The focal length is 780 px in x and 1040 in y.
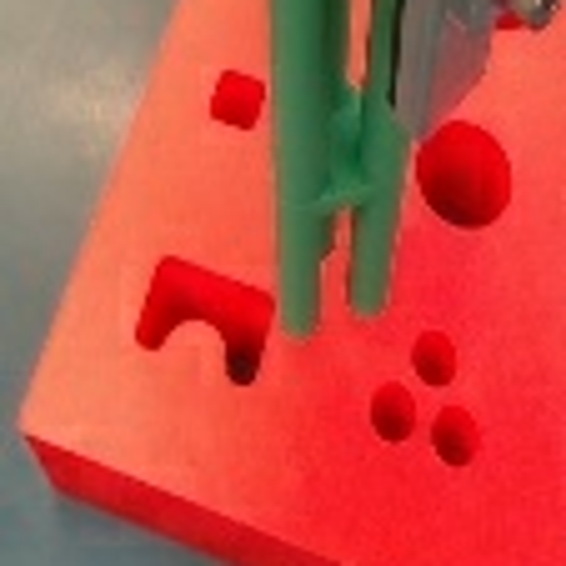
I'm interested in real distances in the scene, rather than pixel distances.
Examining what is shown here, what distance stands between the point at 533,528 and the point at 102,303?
0.146 meters

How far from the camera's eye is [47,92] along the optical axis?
0.352 metres

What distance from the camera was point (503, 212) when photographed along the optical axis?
0.293 m

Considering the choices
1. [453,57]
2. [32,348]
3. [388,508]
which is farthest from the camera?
[32,348]

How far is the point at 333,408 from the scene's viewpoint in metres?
0.253

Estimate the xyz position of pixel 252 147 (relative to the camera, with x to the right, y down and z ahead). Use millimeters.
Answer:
(-11, -38, 286)

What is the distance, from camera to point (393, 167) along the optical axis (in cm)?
17.5

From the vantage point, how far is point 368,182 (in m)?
0.179

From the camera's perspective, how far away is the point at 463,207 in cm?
32.2

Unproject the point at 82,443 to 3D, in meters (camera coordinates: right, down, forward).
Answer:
(-0.061, 0.036, 0.247)

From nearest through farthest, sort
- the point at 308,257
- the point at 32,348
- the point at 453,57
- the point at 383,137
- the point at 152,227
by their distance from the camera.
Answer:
1. the point at 453,57
2. the point at 383,137
3. the point at 308,257
4. the point at 152,227
5. the point at 32,348

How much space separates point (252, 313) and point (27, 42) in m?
0.166

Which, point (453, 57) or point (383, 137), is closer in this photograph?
point (453, 57)

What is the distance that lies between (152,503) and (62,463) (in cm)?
3.0

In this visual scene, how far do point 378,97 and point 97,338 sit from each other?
13.4 cm

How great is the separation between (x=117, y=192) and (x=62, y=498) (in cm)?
8.5

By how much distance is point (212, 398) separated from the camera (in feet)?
0.830

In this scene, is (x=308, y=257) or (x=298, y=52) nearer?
(x=298, y=52)

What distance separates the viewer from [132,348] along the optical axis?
10.16 inches

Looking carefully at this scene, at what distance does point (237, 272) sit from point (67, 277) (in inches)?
3.51

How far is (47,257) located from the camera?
0.324 meters

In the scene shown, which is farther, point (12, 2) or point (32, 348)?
point (12, 2)

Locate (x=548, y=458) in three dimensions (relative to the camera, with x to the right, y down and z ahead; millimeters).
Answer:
(83, 41, 248)
